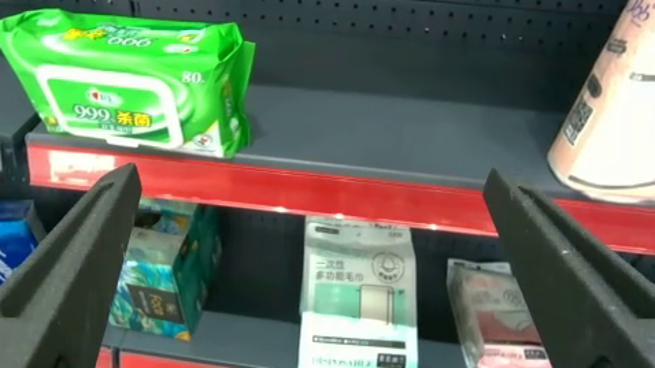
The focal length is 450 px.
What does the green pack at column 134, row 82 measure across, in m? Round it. approximately 0.10 m
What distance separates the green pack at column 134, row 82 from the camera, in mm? approximately 320 mm
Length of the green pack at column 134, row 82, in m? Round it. approximately 0.17 m
